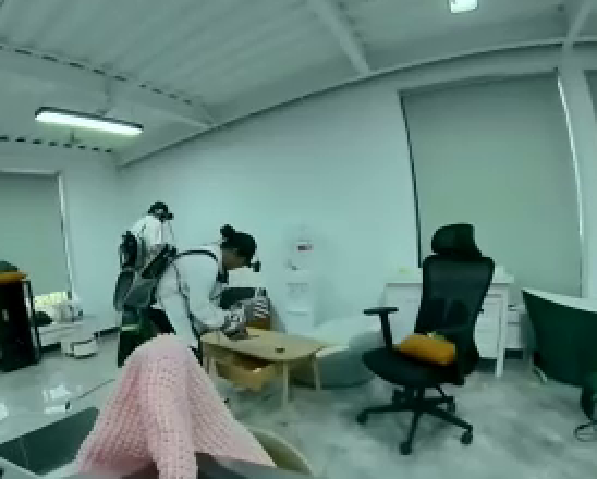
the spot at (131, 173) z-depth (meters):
4.51
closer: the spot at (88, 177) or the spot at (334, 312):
spot at (334, 312)
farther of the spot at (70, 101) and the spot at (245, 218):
spot at (245, 218)
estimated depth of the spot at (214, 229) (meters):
4.00
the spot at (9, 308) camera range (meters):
2.58
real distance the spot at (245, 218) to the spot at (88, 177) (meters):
2.41
